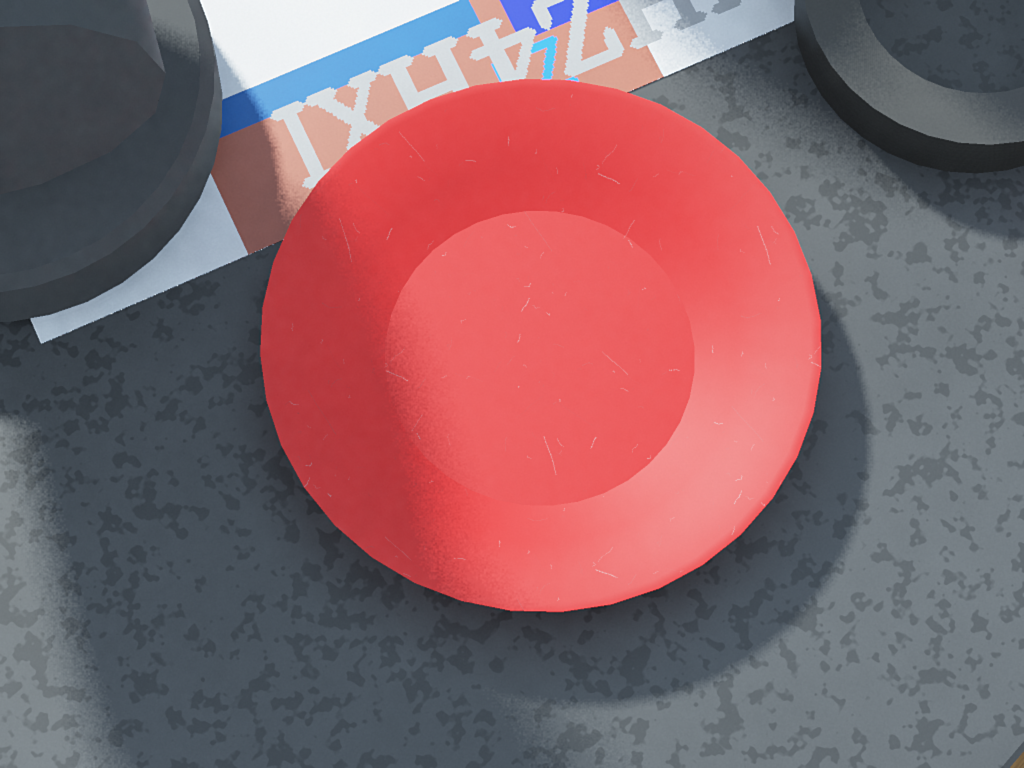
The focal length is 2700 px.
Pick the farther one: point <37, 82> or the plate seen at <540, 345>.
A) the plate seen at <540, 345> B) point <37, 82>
A
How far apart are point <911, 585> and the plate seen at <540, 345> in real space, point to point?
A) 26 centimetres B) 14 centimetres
B
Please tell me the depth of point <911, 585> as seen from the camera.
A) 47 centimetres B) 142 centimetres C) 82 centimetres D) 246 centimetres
C
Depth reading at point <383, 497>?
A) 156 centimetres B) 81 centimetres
B
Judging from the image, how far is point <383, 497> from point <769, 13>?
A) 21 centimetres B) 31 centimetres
A
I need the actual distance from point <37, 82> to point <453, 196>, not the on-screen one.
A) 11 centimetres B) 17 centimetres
B
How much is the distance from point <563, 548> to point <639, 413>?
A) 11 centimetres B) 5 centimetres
B
